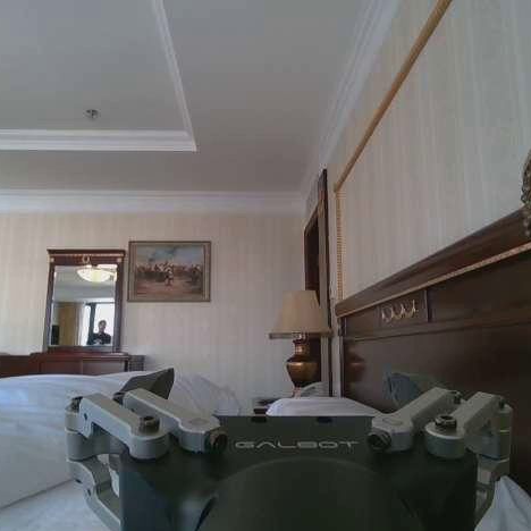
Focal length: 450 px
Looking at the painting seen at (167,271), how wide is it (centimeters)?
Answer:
approx. 78.8 cm
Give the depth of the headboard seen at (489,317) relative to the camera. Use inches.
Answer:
approx. 39.5 in
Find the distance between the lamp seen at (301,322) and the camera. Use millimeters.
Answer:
approx. 2856 mm
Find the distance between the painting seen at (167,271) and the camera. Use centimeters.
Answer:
approx. 431.0 cm
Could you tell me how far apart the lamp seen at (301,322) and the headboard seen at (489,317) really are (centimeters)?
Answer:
approx. 188.3 cm
